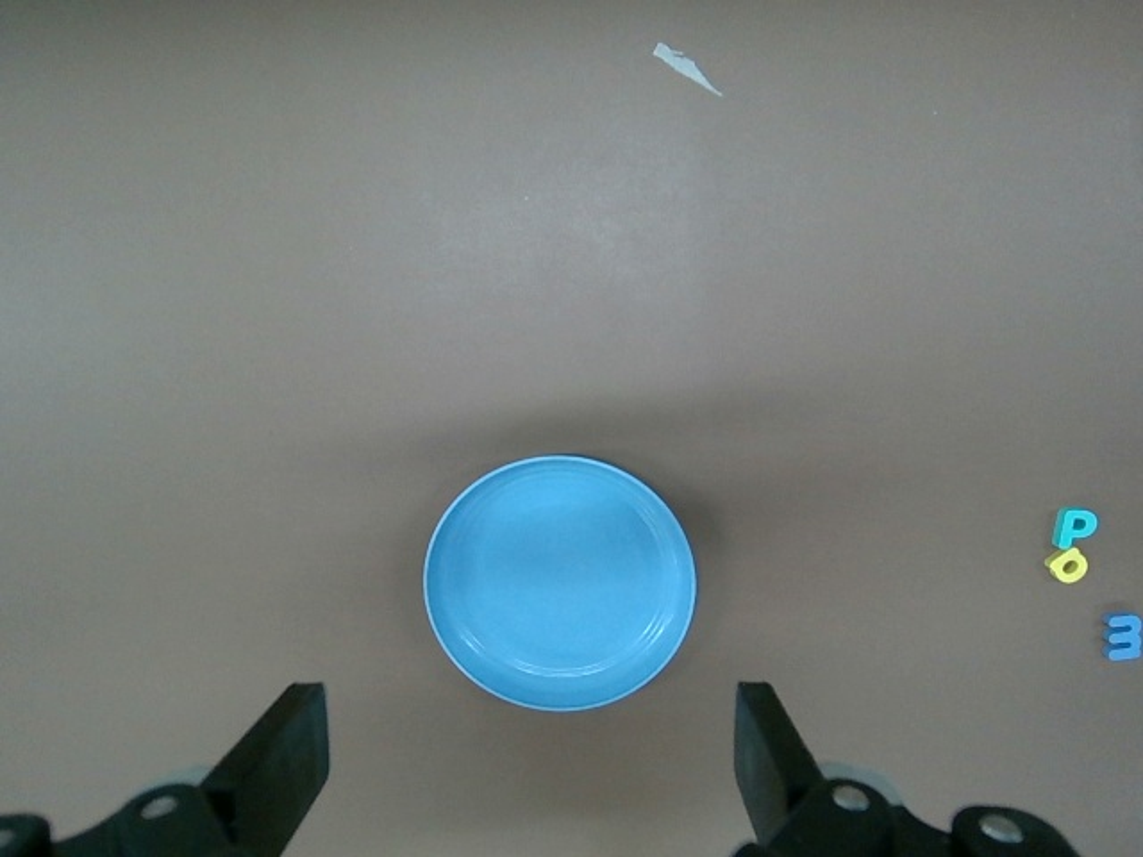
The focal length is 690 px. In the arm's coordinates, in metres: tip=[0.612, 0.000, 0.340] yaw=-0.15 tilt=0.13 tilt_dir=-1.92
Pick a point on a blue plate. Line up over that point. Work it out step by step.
Blue plate: at (558, 563)
Spot straight below the gripper: (574, 421)
Gap right in the image ~ -0.013 m
Gap up in the image ~ -0.105 m
Image right, in the arm's axes = (cos(yaw), sin(yaw)) = (cos(-0.15), sin(-0.15)) = (0.989, -0.149)
Image up, in the arm's axes = (-sin(yaw), cos(yaw)) = (0.149, 0.989)
Move = gap right * image right + gap up * image up = -0.013 * (0.989, -0.149) + (-0.105) * (0.149, 0.989) = (-0.029, -0.102) m
Target = tip + move = (0.612, 0.000) + (-0.029, -0.102) = (0.583, -0.102) m
Length of the move = sqrt((-0.029)**2 + (-0.102)**2) = 0.106 m
Lined up before the move (within 0.02 m)? 0.106 >= 0.02, so no
